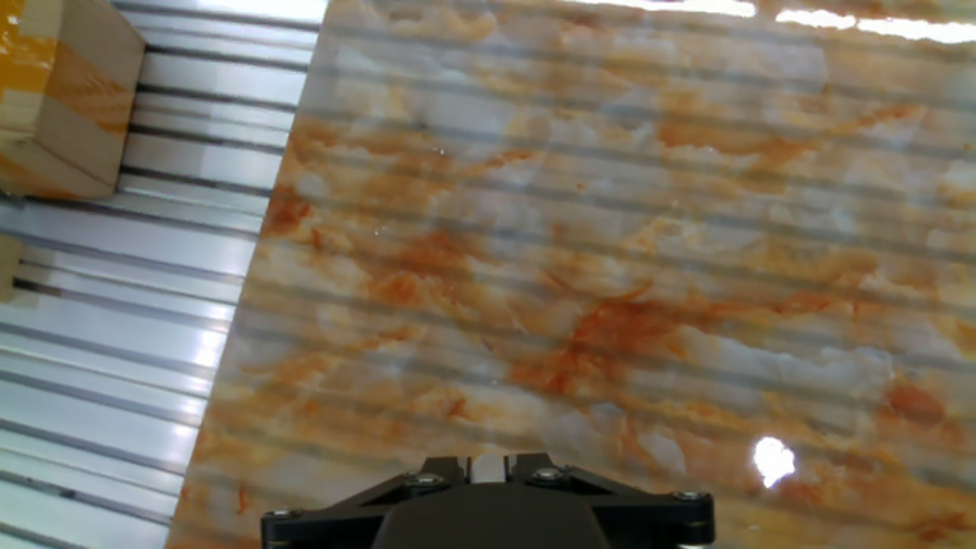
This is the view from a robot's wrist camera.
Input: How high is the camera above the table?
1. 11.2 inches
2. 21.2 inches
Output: 2. 21.2 inches
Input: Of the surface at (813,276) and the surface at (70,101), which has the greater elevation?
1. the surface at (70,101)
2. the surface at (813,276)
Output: 1. the surface at (70,101)
